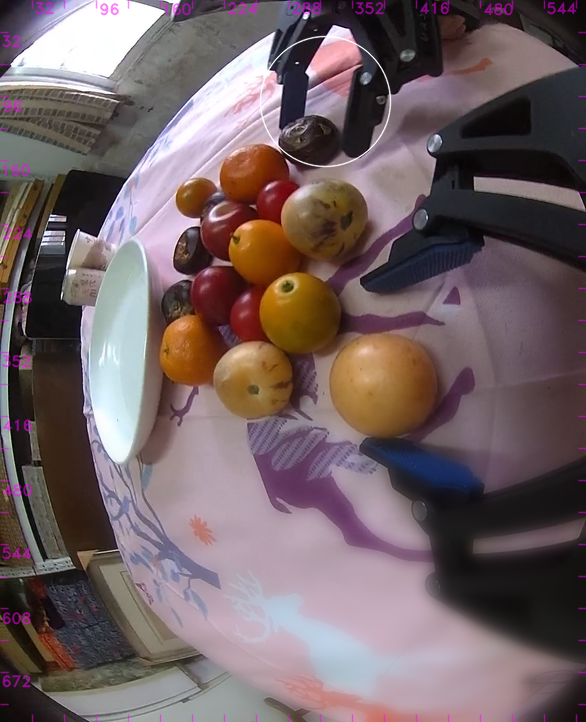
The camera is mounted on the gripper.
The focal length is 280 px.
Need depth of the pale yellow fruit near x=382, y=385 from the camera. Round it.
The camera sees the pale yellow fruit near x=382, y=385 at a depth of 9 cm.
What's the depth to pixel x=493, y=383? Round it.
Along the camera's viewing axis, pixel x=493, y=383 is 9 cm out.
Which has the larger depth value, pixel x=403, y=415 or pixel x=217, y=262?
For pixel x=403, y=415 versus pixel x=217, y=262, the deeper object is pixel x=217, y=262.
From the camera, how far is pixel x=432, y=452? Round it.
By my estimate, pixel x=432, y=452 is 11 cm from the camera.
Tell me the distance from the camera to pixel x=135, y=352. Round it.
Measured from the camera, pixel x=135, y=352 is 28 cm away.
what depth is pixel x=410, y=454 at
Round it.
The distance from the camera to pixel x=410, y=454 is 9 cm.
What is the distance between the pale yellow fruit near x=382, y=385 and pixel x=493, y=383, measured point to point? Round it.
Pixel x=493, y=383 lies at a distance from the pale yellow fruit near x=382, y=385 of about 5 cm.
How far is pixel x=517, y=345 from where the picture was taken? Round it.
Relative to the camera, pixel x=517, y=345 sits at a depth of 9 cm.
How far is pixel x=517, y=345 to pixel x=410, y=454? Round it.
Pixel x=410, y=454 lies at a distance from pixel x=517, y=345 of about 6 cm.
